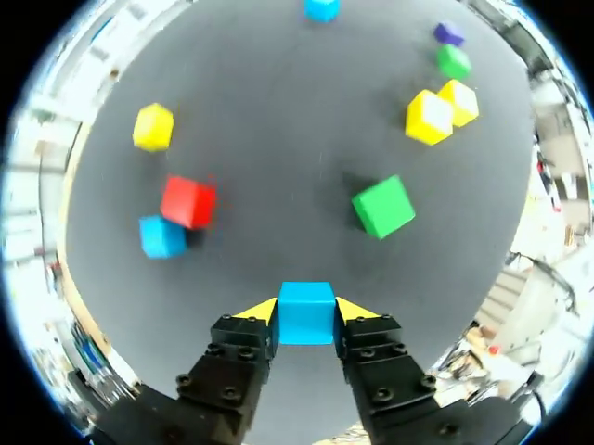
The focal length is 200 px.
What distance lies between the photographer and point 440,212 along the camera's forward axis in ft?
0.466

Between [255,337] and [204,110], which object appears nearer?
[255,337]

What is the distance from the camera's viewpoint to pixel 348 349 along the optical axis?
0.064 m

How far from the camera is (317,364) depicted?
0.515 feet

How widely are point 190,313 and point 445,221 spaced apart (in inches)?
10.23

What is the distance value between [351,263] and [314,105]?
134 millimetres

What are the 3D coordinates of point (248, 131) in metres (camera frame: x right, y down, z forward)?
(-0.048, -0.080, 0.145)

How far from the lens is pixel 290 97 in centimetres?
14.1

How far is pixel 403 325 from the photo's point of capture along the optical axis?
15.1 centimetres

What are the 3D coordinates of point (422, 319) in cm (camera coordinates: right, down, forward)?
(11.4, 9.0, 15.0)

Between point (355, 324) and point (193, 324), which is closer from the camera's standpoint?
point (355, 324)

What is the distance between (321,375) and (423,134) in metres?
0.245

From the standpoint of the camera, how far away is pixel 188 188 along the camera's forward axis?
123mm

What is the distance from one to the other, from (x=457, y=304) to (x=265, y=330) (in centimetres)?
19.4

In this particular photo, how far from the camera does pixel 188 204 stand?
0.404 feet

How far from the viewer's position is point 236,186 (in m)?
0.149

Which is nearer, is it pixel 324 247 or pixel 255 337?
pixel 255 337

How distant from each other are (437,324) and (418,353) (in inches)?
1.53

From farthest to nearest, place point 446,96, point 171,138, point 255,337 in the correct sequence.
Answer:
point 171,138 > point 446,96 > point 255,337

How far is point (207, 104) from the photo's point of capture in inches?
5.68

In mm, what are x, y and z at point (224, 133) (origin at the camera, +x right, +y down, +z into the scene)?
(-71, -82, 146)

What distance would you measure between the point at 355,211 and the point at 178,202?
0.445 ft

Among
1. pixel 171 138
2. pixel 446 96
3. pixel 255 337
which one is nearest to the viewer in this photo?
pixel 255 337
